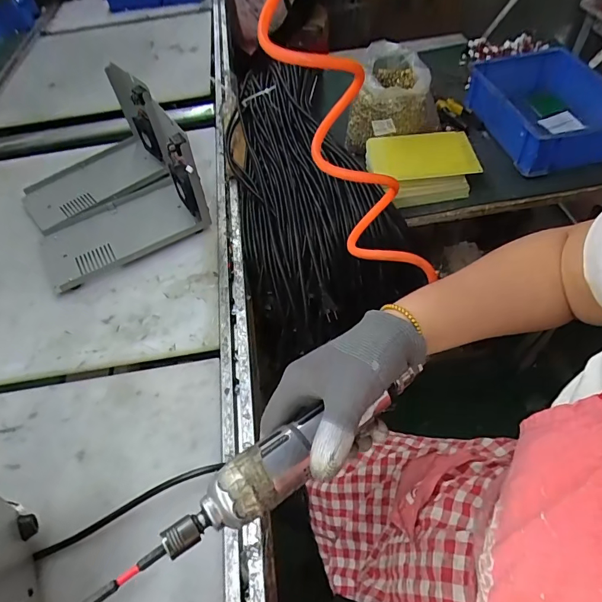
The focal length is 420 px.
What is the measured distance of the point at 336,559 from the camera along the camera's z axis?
58.4 cm

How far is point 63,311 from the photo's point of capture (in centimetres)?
64.4

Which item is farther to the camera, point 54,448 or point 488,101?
point 488,101

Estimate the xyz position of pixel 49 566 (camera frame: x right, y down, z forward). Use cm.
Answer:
(-26.2, 27.7, 44.2)

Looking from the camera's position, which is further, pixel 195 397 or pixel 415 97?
pixel 415 97

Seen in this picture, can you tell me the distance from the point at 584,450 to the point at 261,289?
1.816ft

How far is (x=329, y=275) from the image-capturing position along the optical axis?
699mm

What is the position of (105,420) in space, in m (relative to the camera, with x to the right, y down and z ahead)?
(-0.248, 0.152, 0.539)

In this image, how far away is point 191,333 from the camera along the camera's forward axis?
0.60 m

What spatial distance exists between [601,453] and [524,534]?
0.06 meters

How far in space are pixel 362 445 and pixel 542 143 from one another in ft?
2.05

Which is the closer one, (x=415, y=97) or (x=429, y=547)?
(x=429, y=547)

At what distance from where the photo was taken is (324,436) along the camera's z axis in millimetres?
271

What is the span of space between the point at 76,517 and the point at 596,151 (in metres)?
0.94

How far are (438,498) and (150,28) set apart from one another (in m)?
1.29

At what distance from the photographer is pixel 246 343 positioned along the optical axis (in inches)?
23.16

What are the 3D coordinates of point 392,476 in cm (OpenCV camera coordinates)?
(12.2, 23.4, 56.6)

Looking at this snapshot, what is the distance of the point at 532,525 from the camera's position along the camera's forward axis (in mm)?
226

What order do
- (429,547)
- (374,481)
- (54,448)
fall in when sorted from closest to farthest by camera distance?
(429,547), (54,448), (374,481)

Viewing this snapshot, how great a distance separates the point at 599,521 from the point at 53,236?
2.627 feet

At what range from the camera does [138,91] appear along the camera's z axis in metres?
0.69

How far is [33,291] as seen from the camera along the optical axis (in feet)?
2.17

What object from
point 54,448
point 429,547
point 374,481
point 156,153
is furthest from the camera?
point 156,153
